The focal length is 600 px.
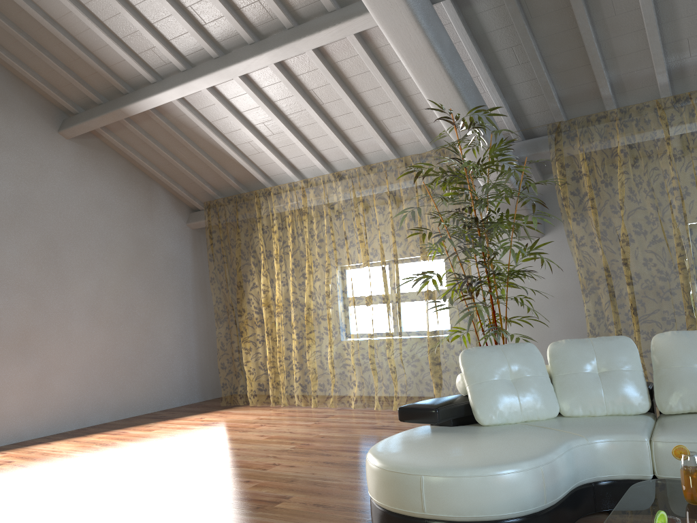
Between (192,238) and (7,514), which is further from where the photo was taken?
(192,238)

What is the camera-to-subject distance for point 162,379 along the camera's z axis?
7503 millimetres

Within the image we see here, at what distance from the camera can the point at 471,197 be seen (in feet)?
14.6

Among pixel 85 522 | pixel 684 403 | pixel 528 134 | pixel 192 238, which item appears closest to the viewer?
pixel 684 403

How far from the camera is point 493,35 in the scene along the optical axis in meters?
4.82

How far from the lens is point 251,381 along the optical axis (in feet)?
82.7

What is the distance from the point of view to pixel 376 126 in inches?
238

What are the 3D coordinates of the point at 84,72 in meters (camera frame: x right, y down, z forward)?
(-2.68, -1.91, 6.11)

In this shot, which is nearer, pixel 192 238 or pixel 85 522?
pixel 85 522

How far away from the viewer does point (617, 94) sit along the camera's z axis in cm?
514

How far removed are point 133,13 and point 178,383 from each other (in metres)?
4.47

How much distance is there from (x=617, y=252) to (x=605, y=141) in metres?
2.04

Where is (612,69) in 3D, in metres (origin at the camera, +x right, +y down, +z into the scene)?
(2.15, -1.56, 4.91)

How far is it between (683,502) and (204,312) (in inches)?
272

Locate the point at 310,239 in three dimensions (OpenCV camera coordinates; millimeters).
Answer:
(-1045, -601, 16409)

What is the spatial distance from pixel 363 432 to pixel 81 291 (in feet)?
11.9

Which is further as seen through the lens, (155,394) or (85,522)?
(155,394)

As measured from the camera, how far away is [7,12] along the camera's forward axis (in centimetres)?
555

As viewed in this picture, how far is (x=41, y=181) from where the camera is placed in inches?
254

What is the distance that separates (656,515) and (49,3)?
5.94 meters

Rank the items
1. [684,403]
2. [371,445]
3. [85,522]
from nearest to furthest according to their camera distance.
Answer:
[684,403]
[85,522]
[371,445]

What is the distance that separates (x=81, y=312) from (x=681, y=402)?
589cm

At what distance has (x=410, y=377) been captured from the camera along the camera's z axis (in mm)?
13991
